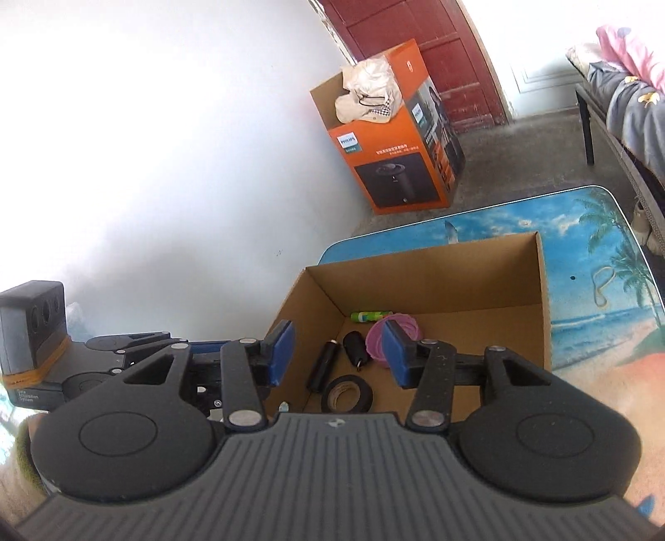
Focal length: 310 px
### Give the depth of the surface at (342, 205) relative to the camera.
1540 mm

### I want to know how far the surface at (550, 293) is from the camera.
321 mm

### i need the depth for the surface at (244, 127)
1120 mm

### Work out whether the surface at (511, 430) or the surface at (358, 46) is the more distant one.
the surface at (358, 46)

### Compare the depth of the surface at (357, 243) and the surface at (455, 323); which is closer to the camera?
the surface at (455, 323)

